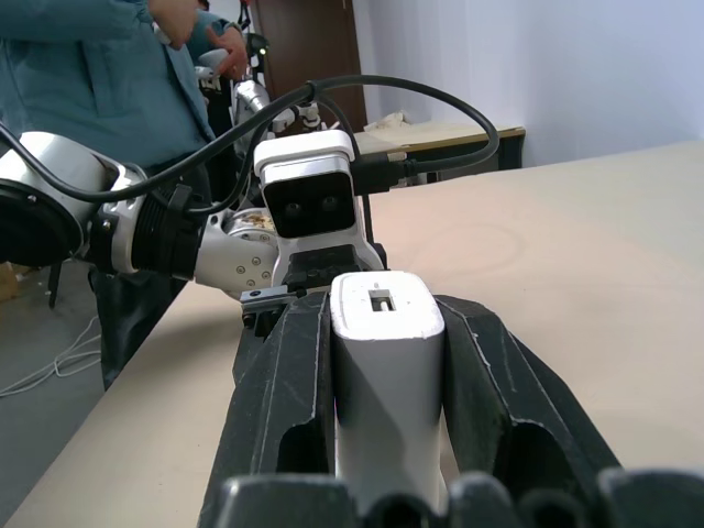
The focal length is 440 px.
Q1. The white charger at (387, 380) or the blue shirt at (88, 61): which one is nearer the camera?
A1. the white charger

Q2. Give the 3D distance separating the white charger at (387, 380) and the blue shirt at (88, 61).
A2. 0.949 m

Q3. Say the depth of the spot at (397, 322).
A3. 0.082 m

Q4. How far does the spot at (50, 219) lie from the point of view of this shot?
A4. 0.249 m

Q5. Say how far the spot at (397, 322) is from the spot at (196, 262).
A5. 0.239 m

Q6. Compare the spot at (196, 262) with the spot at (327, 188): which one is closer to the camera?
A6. the spot at (327, 188)

